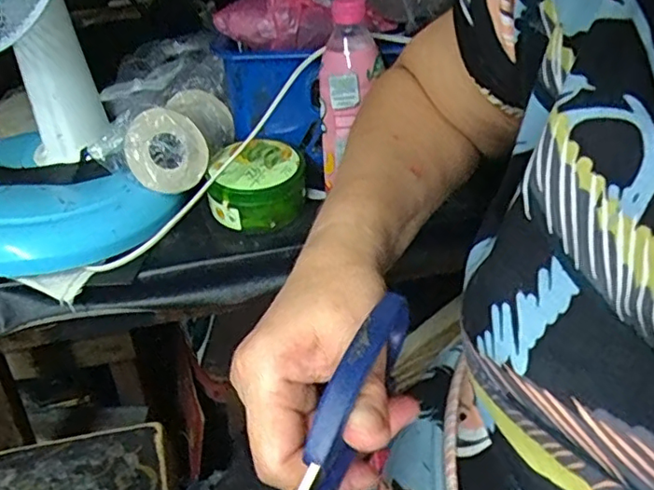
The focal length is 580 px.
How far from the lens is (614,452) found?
0.200m

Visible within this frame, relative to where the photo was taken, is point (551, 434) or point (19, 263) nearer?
point (551, 434)

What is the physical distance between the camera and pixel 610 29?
204 millimetres

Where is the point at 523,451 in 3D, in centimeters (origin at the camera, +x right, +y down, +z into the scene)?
(7.7, 8.1, 23.6)

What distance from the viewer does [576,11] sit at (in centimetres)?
22.3

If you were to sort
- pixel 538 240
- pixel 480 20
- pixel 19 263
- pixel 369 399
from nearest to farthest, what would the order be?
pixel 369 399 < pixel 538 240 < pixel 480 20 < pixel 19 263

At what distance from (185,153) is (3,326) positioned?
0.794ft

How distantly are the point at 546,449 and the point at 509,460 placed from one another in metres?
0.028

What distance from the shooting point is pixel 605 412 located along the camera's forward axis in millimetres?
203

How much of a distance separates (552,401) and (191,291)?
41.3 centimetres

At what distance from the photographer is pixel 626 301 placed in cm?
20.6

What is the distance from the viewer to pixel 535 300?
0.744ft

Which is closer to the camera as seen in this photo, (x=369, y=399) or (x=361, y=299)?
(x=369, y=399)

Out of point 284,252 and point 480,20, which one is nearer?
point 480,20

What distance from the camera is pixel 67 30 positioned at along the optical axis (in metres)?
0.563

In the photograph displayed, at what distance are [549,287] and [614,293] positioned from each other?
2.2 centimetres

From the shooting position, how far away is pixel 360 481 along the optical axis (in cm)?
22.8

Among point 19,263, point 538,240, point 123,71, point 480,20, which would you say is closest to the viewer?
point 538,240

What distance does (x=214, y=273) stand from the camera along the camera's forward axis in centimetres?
57.4

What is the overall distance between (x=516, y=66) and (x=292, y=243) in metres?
0.361

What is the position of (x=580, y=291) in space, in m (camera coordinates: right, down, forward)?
(0.091, 0.017, 0.218)

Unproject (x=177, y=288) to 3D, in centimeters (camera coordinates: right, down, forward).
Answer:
(-14.8, 4.3, 56.8)

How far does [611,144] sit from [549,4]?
0.069 meters
